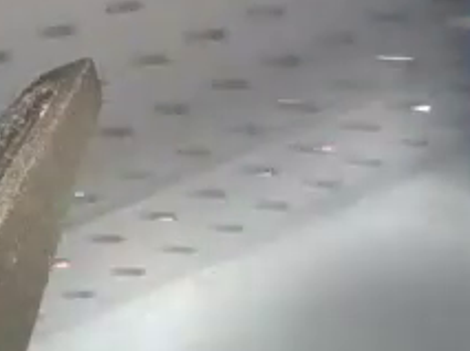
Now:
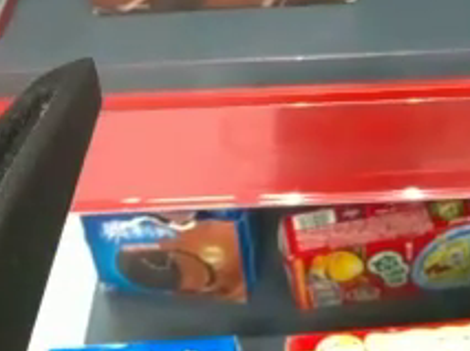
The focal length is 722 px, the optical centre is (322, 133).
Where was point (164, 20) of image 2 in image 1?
out of view
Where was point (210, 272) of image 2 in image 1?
out of view
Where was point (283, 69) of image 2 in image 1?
out of view
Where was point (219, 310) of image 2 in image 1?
out of view
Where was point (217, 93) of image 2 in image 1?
out of view
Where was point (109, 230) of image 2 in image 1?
out of view
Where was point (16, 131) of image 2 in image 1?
on the gripper
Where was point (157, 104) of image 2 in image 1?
out of view
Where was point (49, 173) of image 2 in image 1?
on the gripper
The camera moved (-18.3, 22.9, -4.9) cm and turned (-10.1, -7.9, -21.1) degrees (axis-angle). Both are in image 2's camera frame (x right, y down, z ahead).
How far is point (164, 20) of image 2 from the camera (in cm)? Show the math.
In image 1: out of view, so can't triangulate
Depth ≈ 23.2 cm
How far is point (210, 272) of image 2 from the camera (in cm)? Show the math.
In image 1: out of view, so can't triangulate
Depth ≈ 54.4 cm
